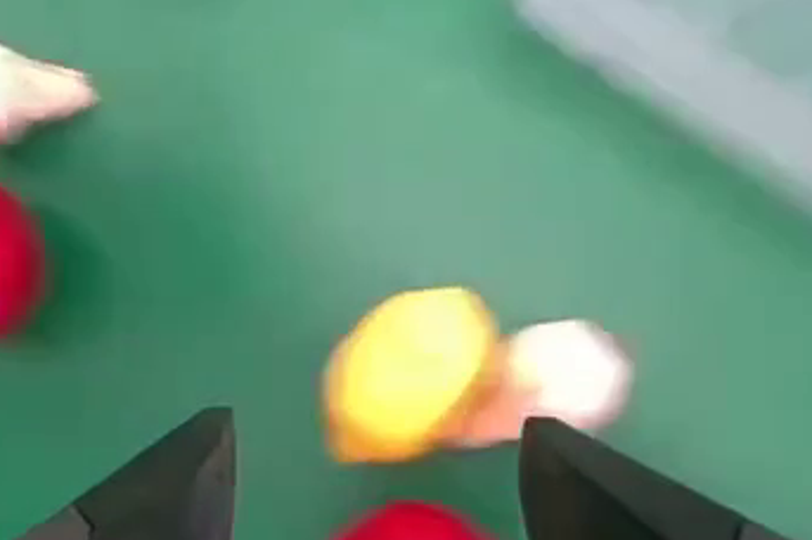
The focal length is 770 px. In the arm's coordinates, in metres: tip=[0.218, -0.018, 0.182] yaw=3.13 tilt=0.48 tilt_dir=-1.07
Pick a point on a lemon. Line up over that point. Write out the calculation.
Lemon: pixel (410, 368)
Spot straight below the gripper: (456, 390)
Error right in the picture ≈ -0.014 m
Error up in the picture ≈ 0.007 m
Picture right, in the arm's axes = (cos(yaw), sin(yaw)) = (cos(3.13), sin(3.13)) = (-1.000, 0.012)
Picture up, in the arm's axes = (-sin(yaw), cos(yaw)) = (-0.012, -1.000)
Move = error right × picture right + error up × picture up = -0.014 × (-1.000, 0.012) + 0.007 × (-0.012, -1.000) = (0.014, -0.007) m
New position = tip + move = (0.218, -0.018) + (0.014, -0.007) = (0.232, -0.025) m
Distance to move = √(0.014² + (-0.007)²) = 0.016 m
Lined up already (within 0.02 m)? 0.016 < 0.02, so yes
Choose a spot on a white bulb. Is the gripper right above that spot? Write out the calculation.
White bulb: pixel (569, 375)
Spot straight below the gripper: (456, 390)
Error right in the picture ≈ 0.036 m
Error up in the picture ≈ 0.004 m
Picture right, in the arm's axes = (cos(yaw), sin(yaw)) = (cos(3.13), sin(3.13)) = (-1.000, 0.012)
Picture up, in the arm's axes = (-sin(yaw), cos(yaw)) = (-0.012, -1.000)
Move = error right × picture right + error up × picture up = 0.036 × (-1.000, 0.012) + 0.004 × (-0.012, -1.000) = (-0.036, -0.004) m
New position = tip + move = (0.218, -0.018) + (-0.036, -0.004) = (0.182, -0.022) m
Distance to move = √((-0.036)² + (-0.004)²) = 0.036 m
Lined up (within 0.02 m)? 0.036 ≥ 0.02, so no
